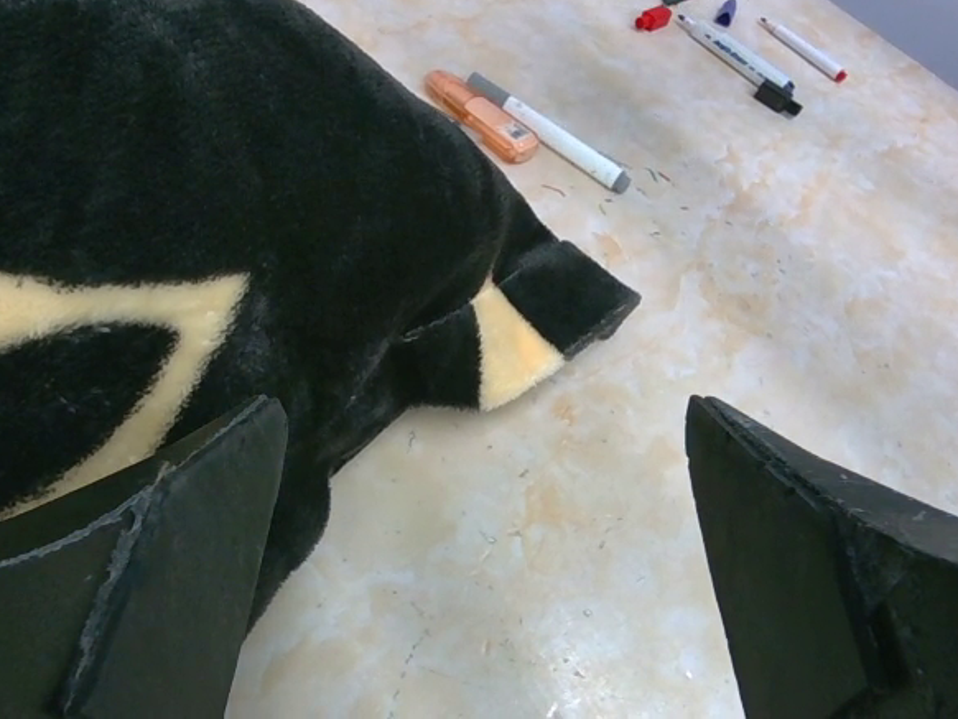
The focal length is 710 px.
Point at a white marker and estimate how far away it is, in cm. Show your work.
Position in the image: (604, 171)
Edges: (469, 76), (627, 186)
Size in pixels = sqrt((627 - 469)^2 + (186 - 76)^2) = 193 px
True size ≈ 12.1 cm
Depth = focal length * true size / size in pixels = 710 * 12.1 / 193 = 44.5 cm
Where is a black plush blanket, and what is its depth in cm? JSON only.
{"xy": [135, 218], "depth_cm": 13.6}
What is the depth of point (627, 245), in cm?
39.9
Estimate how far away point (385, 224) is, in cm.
20.6
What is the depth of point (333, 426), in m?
0.23
